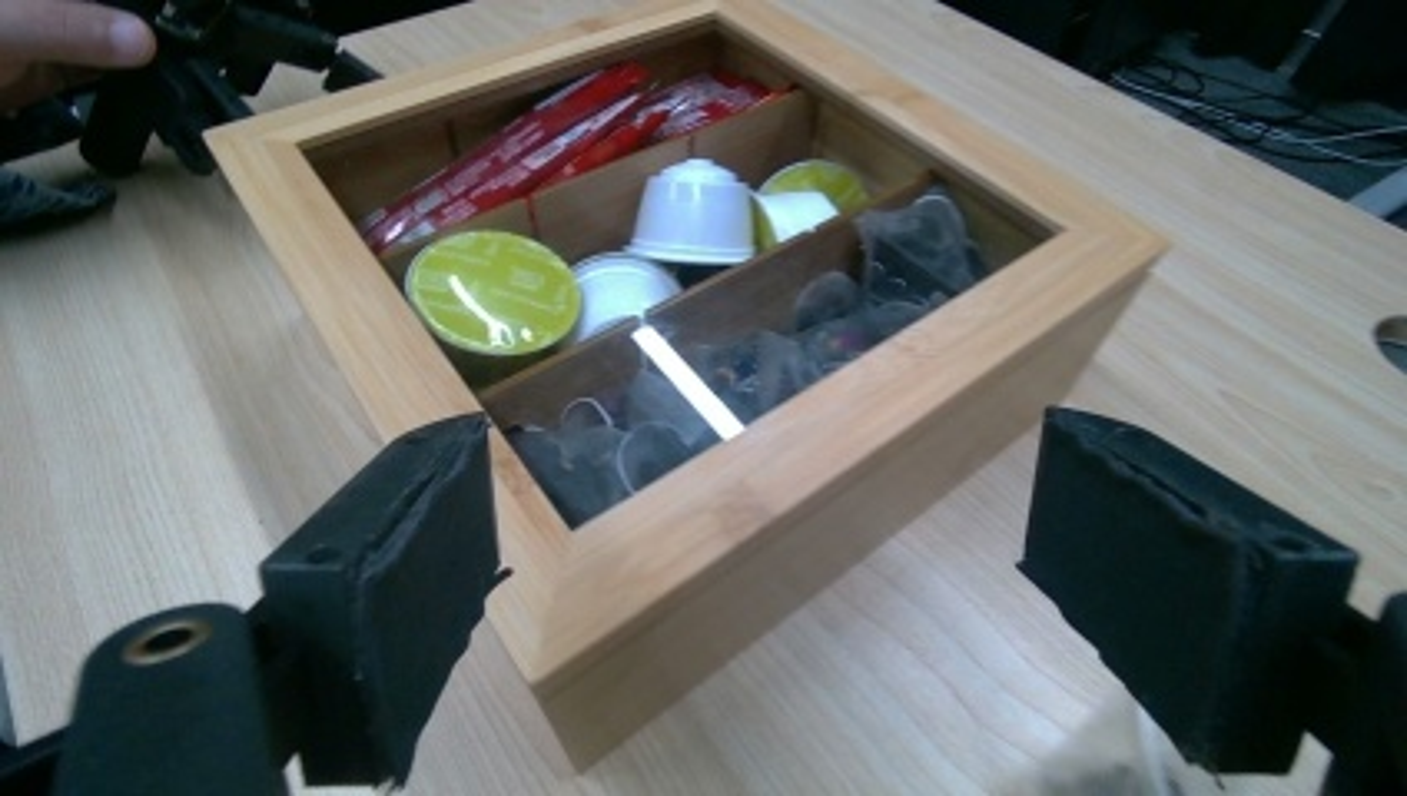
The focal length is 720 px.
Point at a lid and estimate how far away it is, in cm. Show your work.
Pixel: (489, 286)
Edges: (406, 291), (579, 291)
Size in pixels = 579 − 406 = 173 px
Real size ≈ 5.3 cm
Distance = focal length × real size ÷ size in pixels = 720 × 5.3 ÷ 173 = 22.1 cm
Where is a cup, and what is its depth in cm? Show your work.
Pixel: (695, 200)
Edges: (638, 212), (751, 212)
Size in pixels = 751 − 638 = 113 px
Real size ≈ 4.1 cm
Distance = focal length × real size ÷ size in pixels = 720 × 4.1 ÷ 113 = 26.1 cm
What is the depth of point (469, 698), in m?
0.218
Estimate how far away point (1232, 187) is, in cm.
39.4
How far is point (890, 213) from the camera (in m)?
0.246
